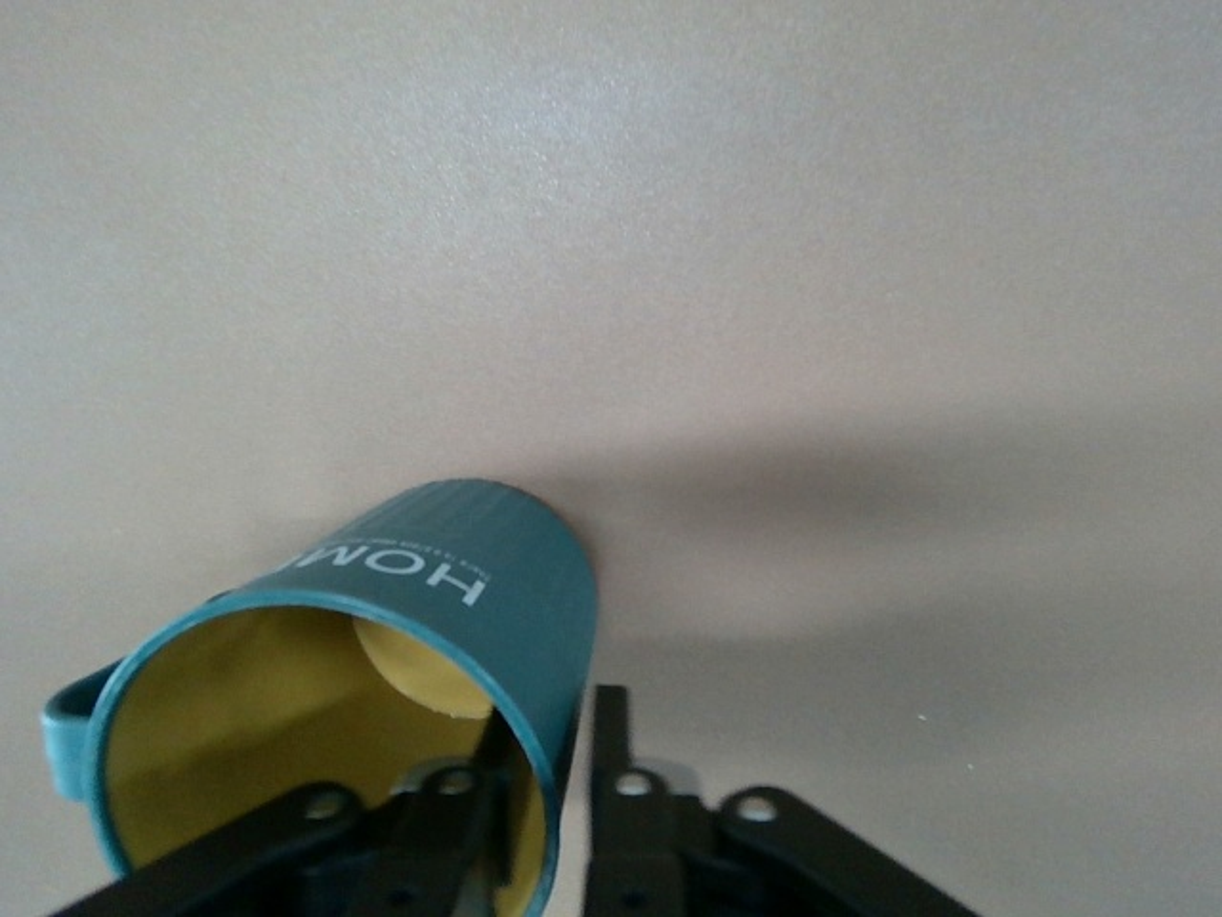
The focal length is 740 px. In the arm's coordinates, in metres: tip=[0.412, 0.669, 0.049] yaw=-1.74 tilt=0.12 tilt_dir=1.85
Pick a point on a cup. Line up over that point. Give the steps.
Cup: at (358, 667)
Where the gripper would land: (567, 730)
Error right in the image ≈ -0.065 m
Error up in the image ≈ -0.005 m (measured parallel to the ground, though from here the point appears above the landing spot)
Image right, in the arm's axes = (cos(yaw), sin(yaw)) = (cos(-1.74), sin(-1.74)) = (-0.168, -0.986)
Image up, in the arm's axes = (-sin(yaw), cos(yaw)) = (0.986, -0.168)
Move = error right × image right + error up × image up = -0.065 × (-0.168, -0.986) + (-0.005) × (0.986, -0.168) = (0.006, 0.065) m
New position = tip + move = (0.412, 0.669) + (0.006, 0.065) = (0.418, 0.734) m
Distance to move = √(0.006² + 0.065²) = 0.065 m
Already lined up (within 0.02 m)? 0.065 ≥ 0.02, so no
